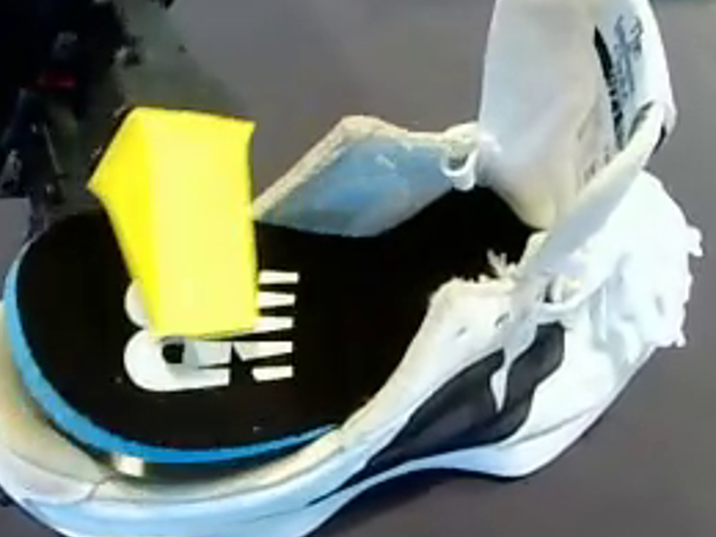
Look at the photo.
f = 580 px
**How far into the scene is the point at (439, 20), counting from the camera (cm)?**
38.7 centimetres

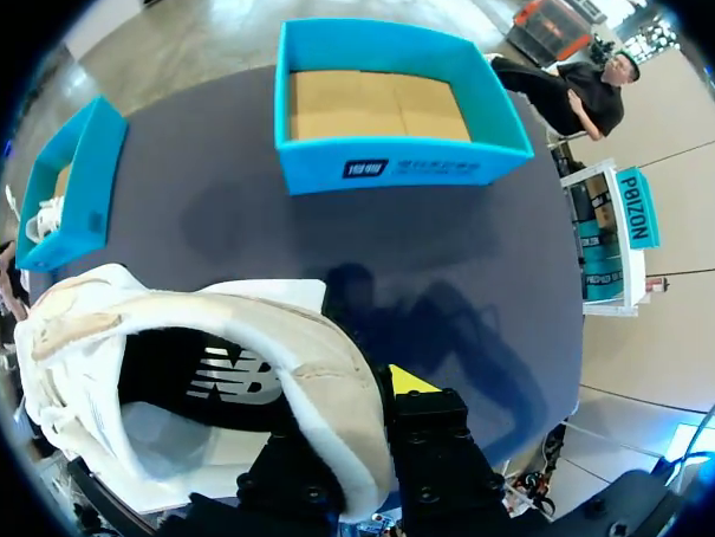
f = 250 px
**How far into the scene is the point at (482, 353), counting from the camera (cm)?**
39.5 centimetres

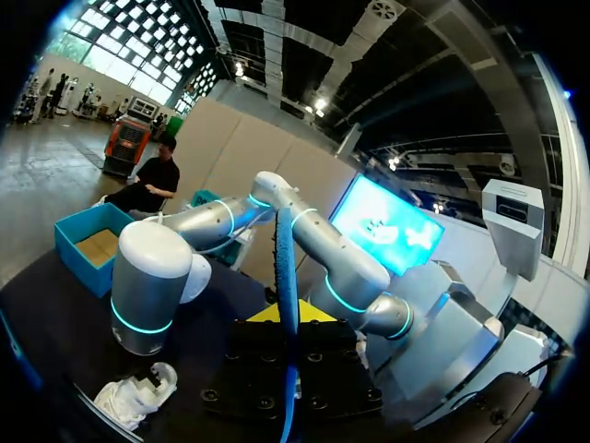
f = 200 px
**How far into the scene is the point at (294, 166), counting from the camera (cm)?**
213.7 centimetres

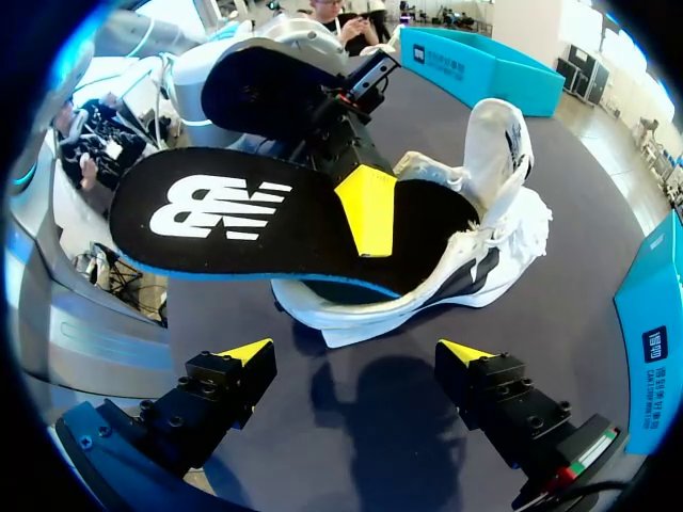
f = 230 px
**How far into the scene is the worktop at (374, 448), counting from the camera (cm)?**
16.1 centimetres

